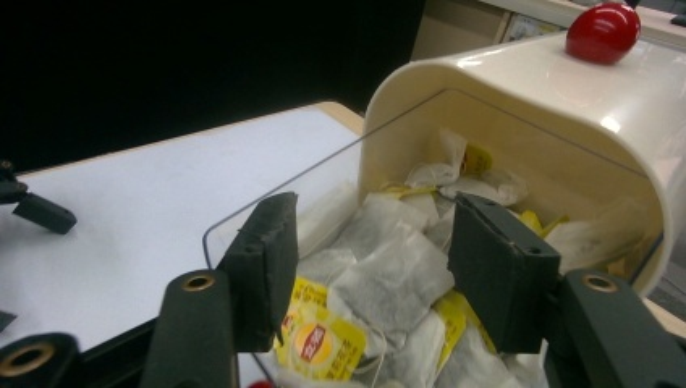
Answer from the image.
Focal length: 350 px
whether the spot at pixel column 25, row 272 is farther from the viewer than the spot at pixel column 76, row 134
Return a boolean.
false

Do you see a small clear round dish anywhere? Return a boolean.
false

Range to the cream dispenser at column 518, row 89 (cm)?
11.7 centimetres

